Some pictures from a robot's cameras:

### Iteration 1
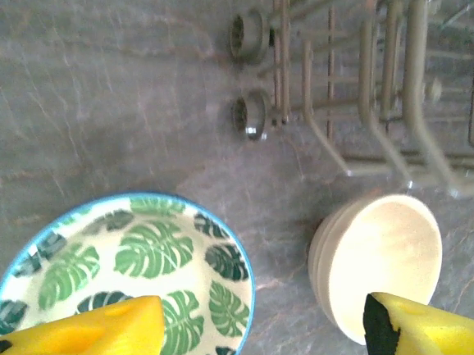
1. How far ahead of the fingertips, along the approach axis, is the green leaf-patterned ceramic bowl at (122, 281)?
3.3 inches
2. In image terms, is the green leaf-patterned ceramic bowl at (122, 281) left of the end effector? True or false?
true
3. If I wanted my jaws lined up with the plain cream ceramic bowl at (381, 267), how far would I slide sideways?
right 4.2 inches

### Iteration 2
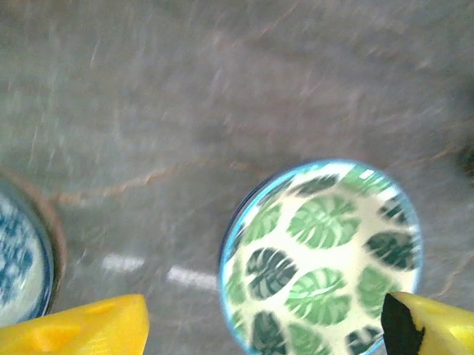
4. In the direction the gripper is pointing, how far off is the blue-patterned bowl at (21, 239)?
3.4 inches

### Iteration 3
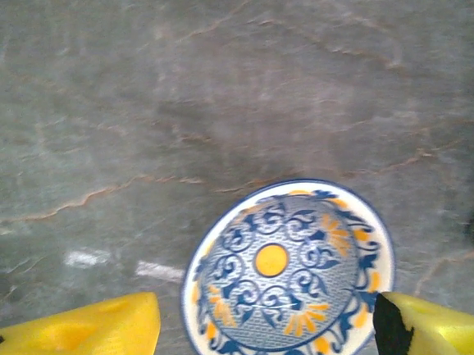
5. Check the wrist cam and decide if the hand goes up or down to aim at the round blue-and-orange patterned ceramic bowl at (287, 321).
down

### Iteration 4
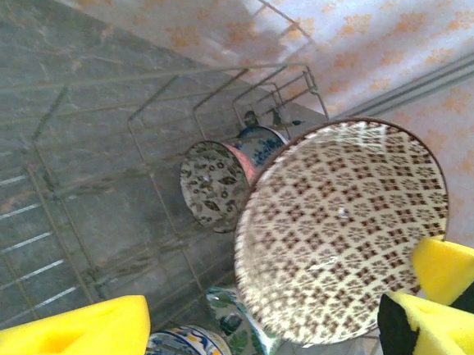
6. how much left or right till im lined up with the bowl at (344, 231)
right 2.0 inches
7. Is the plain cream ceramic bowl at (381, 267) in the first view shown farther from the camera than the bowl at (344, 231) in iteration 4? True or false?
true

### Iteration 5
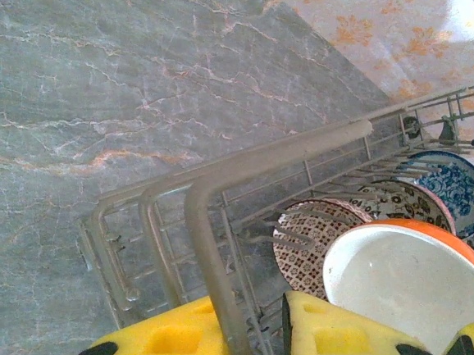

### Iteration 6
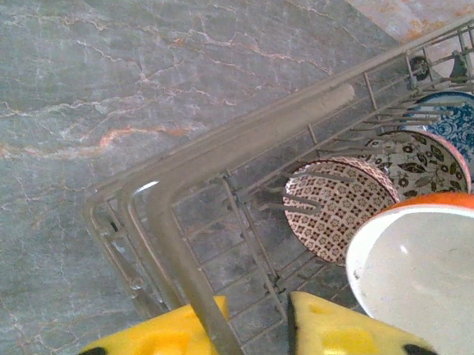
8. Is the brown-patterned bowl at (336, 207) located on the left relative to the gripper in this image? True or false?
false
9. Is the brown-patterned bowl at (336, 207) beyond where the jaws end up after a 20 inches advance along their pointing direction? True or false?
false
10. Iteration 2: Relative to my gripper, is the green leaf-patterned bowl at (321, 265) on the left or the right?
right
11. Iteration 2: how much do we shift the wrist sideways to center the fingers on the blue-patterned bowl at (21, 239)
left 5.7 inches
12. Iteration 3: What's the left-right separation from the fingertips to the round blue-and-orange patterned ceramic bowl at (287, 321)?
right 0.7 inches
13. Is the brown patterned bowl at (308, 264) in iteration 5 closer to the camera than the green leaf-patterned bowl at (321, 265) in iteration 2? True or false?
false
